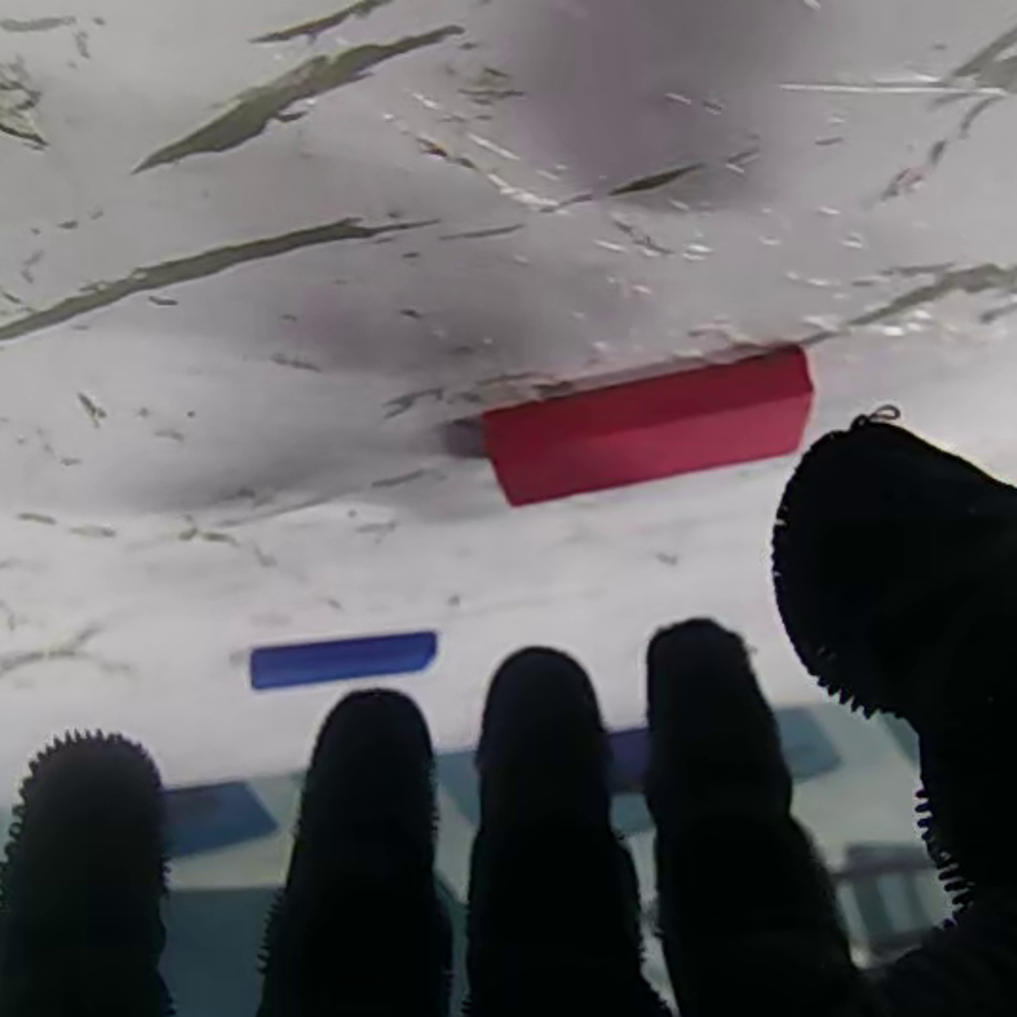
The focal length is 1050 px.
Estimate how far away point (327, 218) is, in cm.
9.0
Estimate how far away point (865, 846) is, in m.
0.77
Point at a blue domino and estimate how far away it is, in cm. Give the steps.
Pixel: (344, 659)
Edges: (251, 669), (435, 650)
Size in pixels = √((435 − 251)² + (669 − 650)²) = 185 px
True size ≈ 4.3 cm
Distance = focal length × true size ÷ size in pixels = 1050 × 4.3 ÷ 185 = 24.4 cm
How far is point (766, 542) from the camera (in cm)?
22.2
